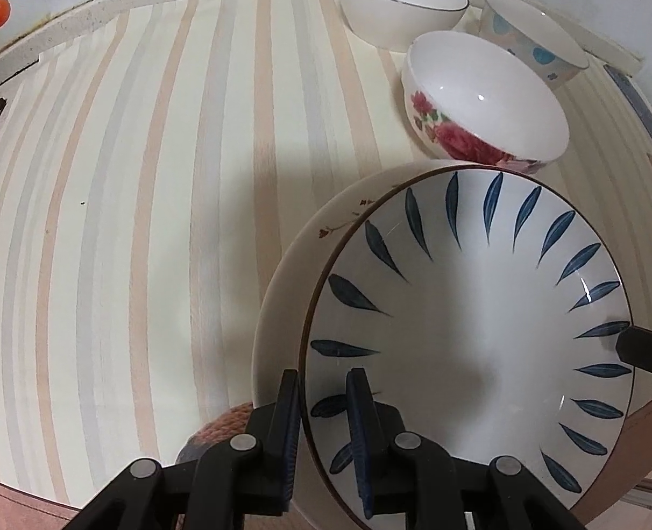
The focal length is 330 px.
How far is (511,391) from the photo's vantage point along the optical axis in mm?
146

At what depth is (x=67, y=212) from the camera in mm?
173

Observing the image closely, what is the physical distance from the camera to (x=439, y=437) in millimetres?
135

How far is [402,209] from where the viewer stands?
0.14m

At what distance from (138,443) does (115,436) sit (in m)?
0.02

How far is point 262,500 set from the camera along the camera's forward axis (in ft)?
0.19

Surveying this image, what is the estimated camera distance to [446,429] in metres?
0.14

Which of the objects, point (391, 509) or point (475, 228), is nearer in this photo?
point (391, 509)

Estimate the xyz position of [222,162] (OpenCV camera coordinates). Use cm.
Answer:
(-6.3, -6.4, 19.0)

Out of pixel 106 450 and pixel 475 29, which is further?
pixel 475 29

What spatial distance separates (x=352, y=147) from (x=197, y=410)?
0.583ft

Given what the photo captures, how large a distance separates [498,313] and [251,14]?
0.32 meters

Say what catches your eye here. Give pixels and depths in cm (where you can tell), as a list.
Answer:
- striped mat (132, 221): 17.5 cm
- blue-leaf plate (474, 324): 15.3 cm
- spotted bowl (530, 39)
- cream plate (297, 271): 13.7 cm
- rose bowl (479, 103): 21.5 cm

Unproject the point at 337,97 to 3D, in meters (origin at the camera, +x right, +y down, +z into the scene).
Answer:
(0.008, -0.119, 0.211)

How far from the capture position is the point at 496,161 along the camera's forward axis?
0.15 m

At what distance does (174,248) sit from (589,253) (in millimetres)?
237

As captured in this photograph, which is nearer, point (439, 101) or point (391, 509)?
point (391, 509)

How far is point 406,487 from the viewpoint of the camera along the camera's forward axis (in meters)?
0.06
